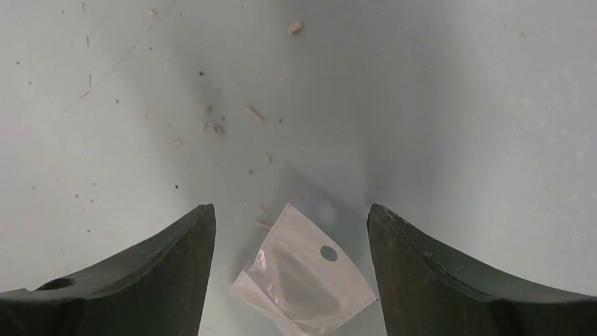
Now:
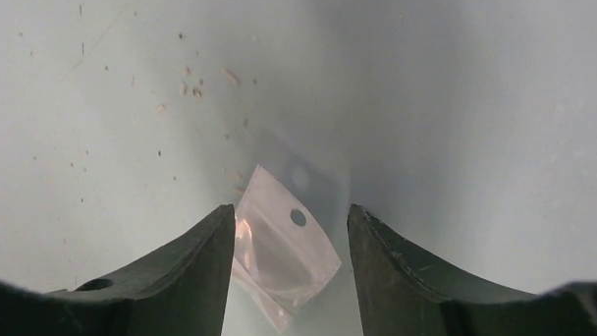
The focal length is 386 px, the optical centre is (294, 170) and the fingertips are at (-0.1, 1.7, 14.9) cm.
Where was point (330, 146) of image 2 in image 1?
[358, 184]
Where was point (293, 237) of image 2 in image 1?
[322, 270]
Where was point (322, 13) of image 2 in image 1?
[352, 58]
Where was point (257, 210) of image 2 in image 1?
[284, 245]
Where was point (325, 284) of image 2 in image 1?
[355, 313]
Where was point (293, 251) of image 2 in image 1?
[321, 283]
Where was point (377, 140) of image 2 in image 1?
[406, 179]
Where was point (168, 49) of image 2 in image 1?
[186, 85]
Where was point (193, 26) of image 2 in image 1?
[215, 64]
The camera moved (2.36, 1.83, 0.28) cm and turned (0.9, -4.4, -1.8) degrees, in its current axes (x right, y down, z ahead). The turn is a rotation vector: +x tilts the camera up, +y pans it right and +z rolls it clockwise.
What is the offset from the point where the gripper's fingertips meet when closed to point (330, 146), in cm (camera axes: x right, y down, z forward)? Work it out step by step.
Match in image 1: (358, 184)
Lens distortion: small
Corrected for the turn = (358, 184) rotated by (-0.9, 4.4, 1.8) degrees = (388, 193)
Shift in x = 388 - 330 = 58 px
Pixels from centre = 388 - 294 = 94 px
Depth = (focal length * move right - pixels from centre * move ahead) / shift = (386 * 2.36 - 94 * 0.28) / 58 = (910.96 - 26.32) / 58 = 884.64 / 58 = 15.3 cm
Right of the camera = (x - centre x) * depth / focal length = (330 - 294) * 15.3 / 386 = 1.4 cm
Down from the camera = (y - centre y) * depth / focal length = (146 - 170) * 15.3 / 386 = -1.0 cm
Offset = (right, down, depth) - fingertips = (1.4, -1.0, 15.3) - (-0.1, 1.7, 14.9) = (1.5, -2.7, 0.4) cm
Between the fingers? no
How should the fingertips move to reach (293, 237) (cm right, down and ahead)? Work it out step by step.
Match in image 1: (322, 270)
Lens distortion: small
Corrected for the turn = (322, 270) rotated by (-0.9, 4.4, 1.8) degrees = (349, 279)
Shift in x = 349 - 293 = 56 px
Pixels from centre = 349 - 294 = 55 px
Depth = (focal length * move right - pixels from centre * move ahead) / shift = (386 * 2.36 - 55 * 0.28) / 56 = (910.96 - 15.4) / 56 = 895.56 / 56 = 16.0 cm
Right of the camera = (x - centre x) * depth / focal length = (293 - 294) * 16.0 / 386 = 0.0 cm
Down from the camera = (y - centre y) * depth / focal length = (237 - 170) * 16.0 / 386 = 2.8 cm
Offset = (right, down, depth) - fingertips = (0.0, 2.8, 16.0) - (-0.1, 1.7, 14.9) = (0.1, 1.1, 1.1) cm
Between the fingers? maybe
